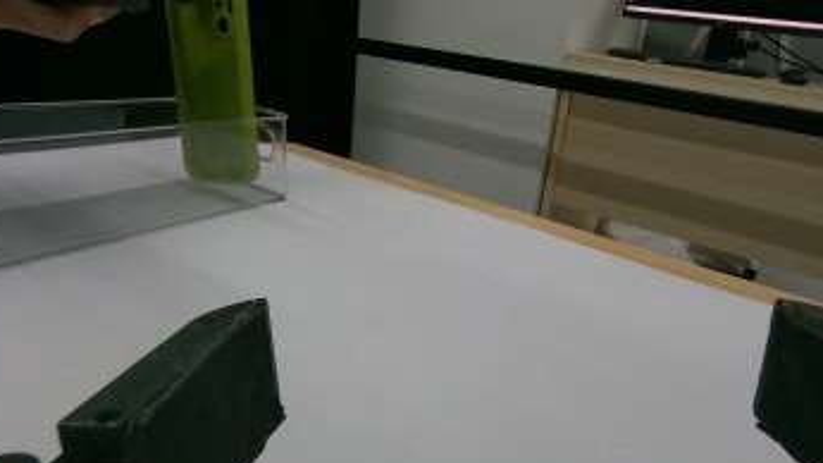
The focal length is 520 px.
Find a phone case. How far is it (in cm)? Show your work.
Location: (208, 89)
Opposite edges: (176, 94), (252, 88)
Span in pixels = √((252 - 176)² + (94 - 88)²) = 76 px
True span ≈ 6.6 cm
Depth = focal length × true span / span in pixels = 520 × 6.6 / 76 = 45.2 cm
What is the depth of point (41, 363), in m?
0.235
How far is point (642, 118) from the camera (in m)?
1.359
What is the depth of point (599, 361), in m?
0.293
